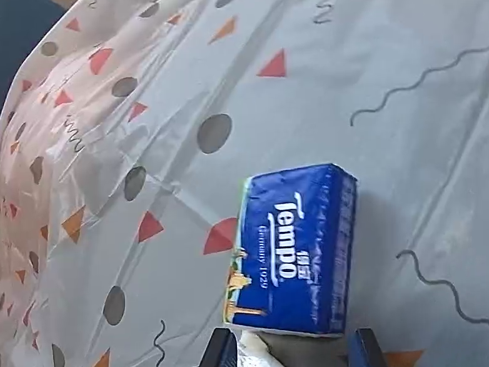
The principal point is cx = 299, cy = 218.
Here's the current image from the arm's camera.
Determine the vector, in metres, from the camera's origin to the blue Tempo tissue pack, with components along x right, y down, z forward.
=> (0.001, 0.008, 0.158)
